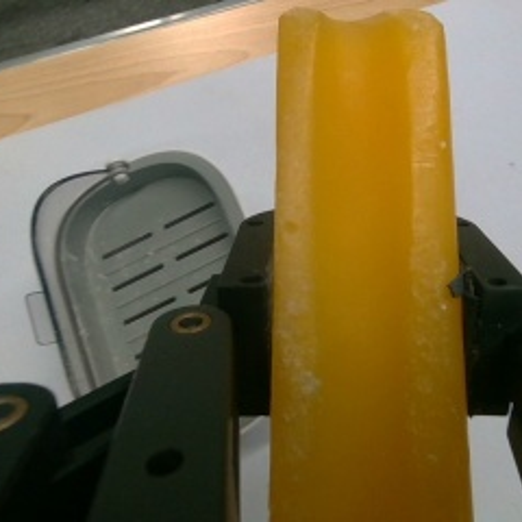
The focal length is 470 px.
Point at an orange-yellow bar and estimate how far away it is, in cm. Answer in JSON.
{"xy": [366, 416], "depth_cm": 7.7}
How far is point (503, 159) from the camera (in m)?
0.290
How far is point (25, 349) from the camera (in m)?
0.216
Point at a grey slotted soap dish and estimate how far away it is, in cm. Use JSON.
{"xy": [140, 246], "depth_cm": 20.7}
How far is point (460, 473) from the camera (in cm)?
7.5
